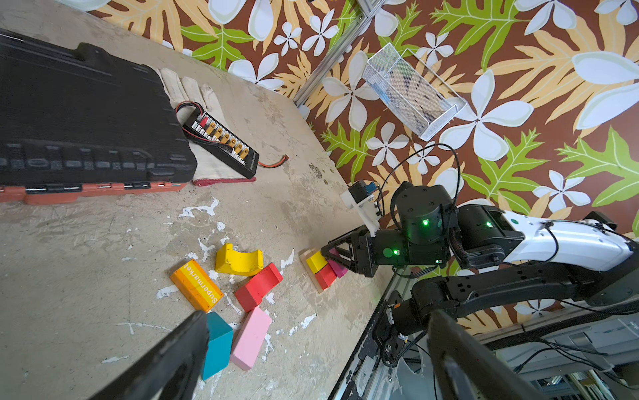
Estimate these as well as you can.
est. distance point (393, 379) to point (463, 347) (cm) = 46.8
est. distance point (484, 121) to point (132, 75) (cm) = 80.7
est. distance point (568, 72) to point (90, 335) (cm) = 96.4
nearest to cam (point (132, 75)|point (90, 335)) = point (90, 335)
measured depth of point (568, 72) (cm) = 53.8
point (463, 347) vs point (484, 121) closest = point (463, 347)
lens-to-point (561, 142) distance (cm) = 55.6
